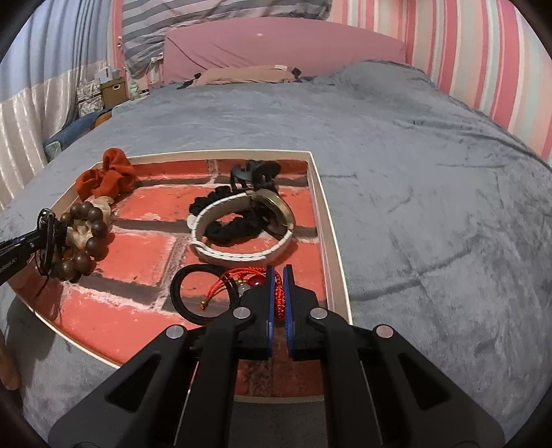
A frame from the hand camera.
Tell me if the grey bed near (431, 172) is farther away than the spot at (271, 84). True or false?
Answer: false
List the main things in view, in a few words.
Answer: Box of bracelets and hair ties, bed, pillows, curtains, black gripper
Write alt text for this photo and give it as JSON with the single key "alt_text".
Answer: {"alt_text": "A white-rimmed box with a reddish-brown inside, holding bracelets, hair ties and a red cord, sits on a grey bedspread with a black gripper in front of it."}
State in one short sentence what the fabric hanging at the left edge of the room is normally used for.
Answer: Curtains are normally used to cover a window and block light.
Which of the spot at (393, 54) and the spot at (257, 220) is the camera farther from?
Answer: the spot at (393, 54)
